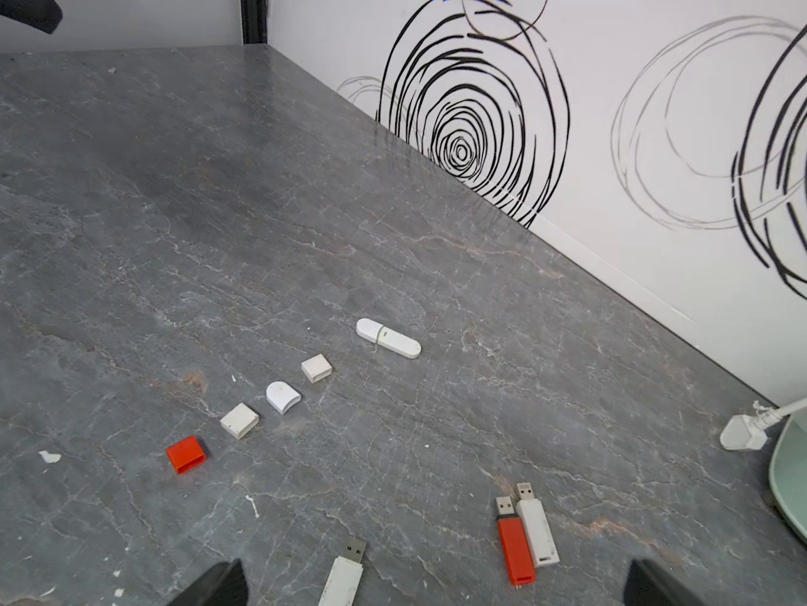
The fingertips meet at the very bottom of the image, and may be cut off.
approach-axis distance from the jaw tips to the red drive located at x=517, y=553 = 0.121 meters
sideways move to the red drive located at x=517, y=553 = right: 0.052 meters
